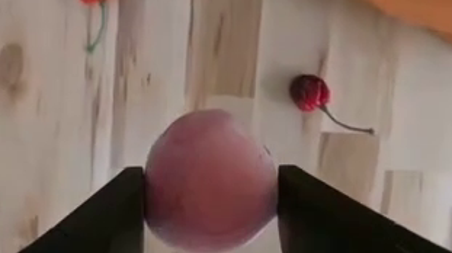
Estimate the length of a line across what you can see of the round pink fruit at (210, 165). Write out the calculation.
Actual size ≈ 3.6 cm
Opposite edges: (210, 109), (210, 252)
Apparent size = 252 - 109 = 143 px
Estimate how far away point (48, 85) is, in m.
0.300
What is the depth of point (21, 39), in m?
0.297
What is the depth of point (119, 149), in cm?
30.4
